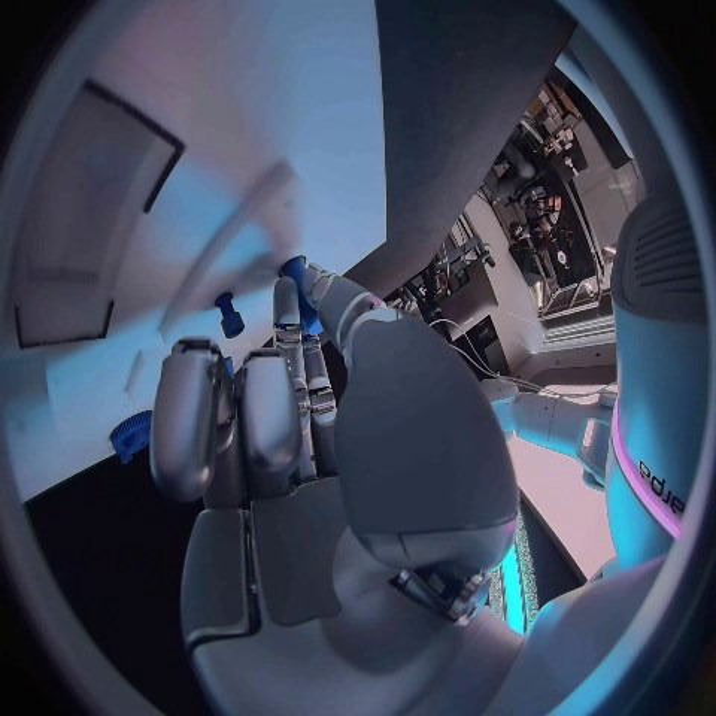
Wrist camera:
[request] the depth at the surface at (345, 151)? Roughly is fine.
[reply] 0.08 meters.
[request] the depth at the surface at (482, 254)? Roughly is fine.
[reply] 1.24 meters.
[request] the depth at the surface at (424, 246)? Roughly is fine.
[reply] 0.37 meters.
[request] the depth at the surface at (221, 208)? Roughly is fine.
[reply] 0.06 meters.
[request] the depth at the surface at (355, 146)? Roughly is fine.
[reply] 0.08 meters.
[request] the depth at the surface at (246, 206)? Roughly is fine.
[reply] 0.07 meters.
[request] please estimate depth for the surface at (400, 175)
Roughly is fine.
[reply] 0.13 meters.
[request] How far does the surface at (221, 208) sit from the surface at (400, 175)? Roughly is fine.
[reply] 0.13 meters.
